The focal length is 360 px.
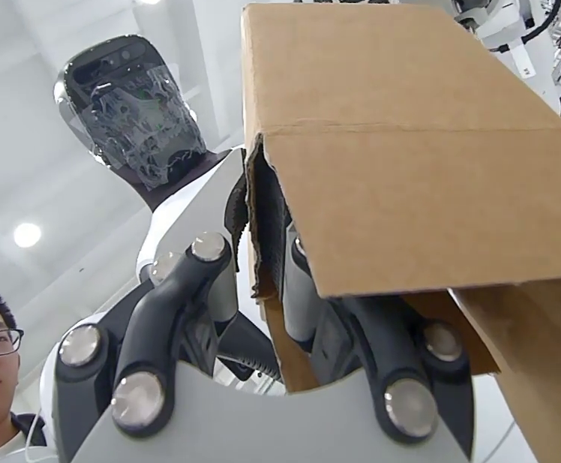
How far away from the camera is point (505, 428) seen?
359 mm

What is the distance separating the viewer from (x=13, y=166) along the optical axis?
10.522 ft

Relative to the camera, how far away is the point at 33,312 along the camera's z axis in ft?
13.217

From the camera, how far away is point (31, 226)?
3563mm

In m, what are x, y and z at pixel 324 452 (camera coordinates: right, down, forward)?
(0.006, 0.033, 0.060)

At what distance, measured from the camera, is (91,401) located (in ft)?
0.230

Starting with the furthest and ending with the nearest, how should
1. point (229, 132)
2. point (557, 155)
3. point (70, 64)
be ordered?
1. point (229, 132)
2. point (70, 64)
3. point (557, 155)

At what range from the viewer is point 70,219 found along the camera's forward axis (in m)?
3.799

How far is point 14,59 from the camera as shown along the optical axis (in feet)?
9.282

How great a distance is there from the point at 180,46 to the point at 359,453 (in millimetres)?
4686

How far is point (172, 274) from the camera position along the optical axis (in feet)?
0.278

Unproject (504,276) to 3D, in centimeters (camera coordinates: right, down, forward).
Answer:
(3.8, 0.8, 6.3)

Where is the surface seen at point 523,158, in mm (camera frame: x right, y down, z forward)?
(56, -16, 79)

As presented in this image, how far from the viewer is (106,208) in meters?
4.013

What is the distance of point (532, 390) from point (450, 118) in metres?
0.081

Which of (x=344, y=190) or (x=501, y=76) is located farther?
(x=501, y=76)

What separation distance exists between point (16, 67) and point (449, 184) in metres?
3.865

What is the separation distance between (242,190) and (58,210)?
4220 mm

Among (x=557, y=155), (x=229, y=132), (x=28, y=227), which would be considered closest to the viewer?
(x=557, y=155)

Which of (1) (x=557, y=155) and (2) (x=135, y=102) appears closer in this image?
(1) (x=557, y=155)

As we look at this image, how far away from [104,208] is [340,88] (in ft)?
14.417

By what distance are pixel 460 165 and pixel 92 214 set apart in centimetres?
440.9

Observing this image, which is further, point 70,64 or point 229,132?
point 229,132
